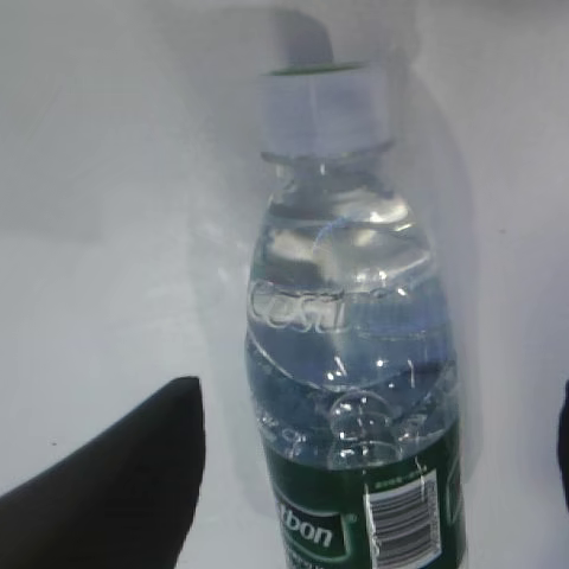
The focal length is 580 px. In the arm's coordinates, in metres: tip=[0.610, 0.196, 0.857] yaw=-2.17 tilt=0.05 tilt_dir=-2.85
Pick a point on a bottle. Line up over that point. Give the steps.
Bottle: pixel (352, 364)
Going straight down, the gripper lands at: (376, 357)
Error right in the picture ≈ -0.006 m
Error up in the picture ≈ -0.002 m
Picture right, in the arm's axes = (cos(yaw), sin(yaw)) = (cos(-2.17), sin(-2.17)) = (-0.564, -0.826)
Picture up, in the arm's axes = (-sin(yaw), cos(yaw)) = (0.826, -0.564)
Move = error right × picture right + error up × picture up = -0.006 × (-0.564, -0.826) + (-0.002) × (0.826, -0.564) = (0.002, 0.006) m
New position = tip + move = (0.610, 0.196) + (0.002, 0.006) = (0.612, 0.202) m
Length of the move = √(0.002² + 0.006²) = 0.006 m
Already lined up (within 0.02 m)? 0.006 < 0.02, so yes
